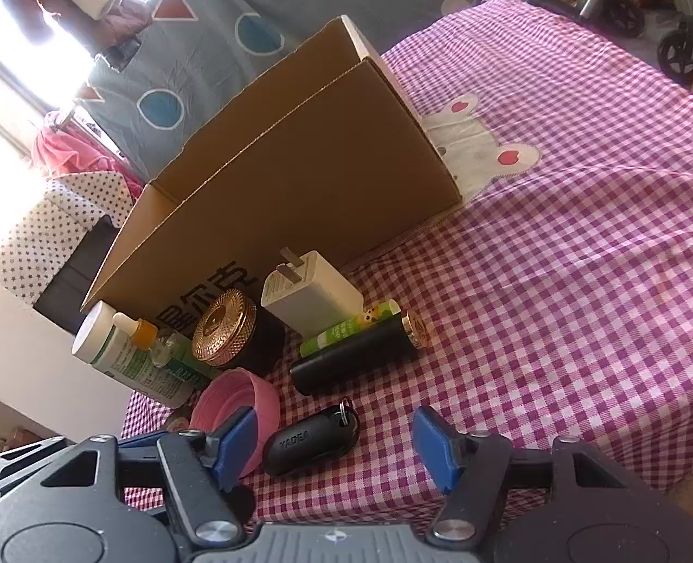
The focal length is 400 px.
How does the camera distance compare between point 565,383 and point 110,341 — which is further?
point 110,341

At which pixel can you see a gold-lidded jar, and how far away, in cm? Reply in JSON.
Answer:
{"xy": [226, 327], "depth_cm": 24.9}

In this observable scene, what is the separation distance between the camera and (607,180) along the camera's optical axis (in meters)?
0.179

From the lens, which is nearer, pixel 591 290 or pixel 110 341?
pixel 591 290

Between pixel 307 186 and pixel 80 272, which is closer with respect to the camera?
pixel 307 186

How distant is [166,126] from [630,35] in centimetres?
181.8

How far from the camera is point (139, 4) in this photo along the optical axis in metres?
1.015

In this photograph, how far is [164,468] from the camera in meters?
0.070

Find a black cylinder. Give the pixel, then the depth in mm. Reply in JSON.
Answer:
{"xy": [356, 352], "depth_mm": 204}

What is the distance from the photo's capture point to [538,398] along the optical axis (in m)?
0.149

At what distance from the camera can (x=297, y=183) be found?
0.231 m

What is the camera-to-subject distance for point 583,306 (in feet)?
0.521

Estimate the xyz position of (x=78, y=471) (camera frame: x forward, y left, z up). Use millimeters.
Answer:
(61, 54, -37)

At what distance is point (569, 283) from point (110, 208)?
1.438m

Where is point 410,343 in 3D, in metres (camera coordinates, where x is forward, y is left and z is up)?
(0.191, -0.031, -0.029)

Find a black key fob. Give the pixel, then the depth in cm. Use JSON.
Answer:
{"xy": [313, 444], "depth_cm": 19.1}

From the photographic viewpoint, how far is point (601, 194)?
18.0 cm

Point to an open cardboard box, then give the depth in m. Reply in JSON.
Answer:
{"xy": [307, 176], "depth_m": 0.228}

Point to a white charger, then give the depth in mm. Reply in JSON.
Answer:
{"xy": [310, 292], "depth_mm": 218}

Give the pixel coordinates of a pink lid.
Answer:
(265, 407)

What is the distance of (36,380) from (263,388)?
0.910 metres

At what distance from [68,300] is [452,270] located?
1.182 metres

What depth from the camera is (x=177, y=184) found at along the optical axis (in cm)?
45.0
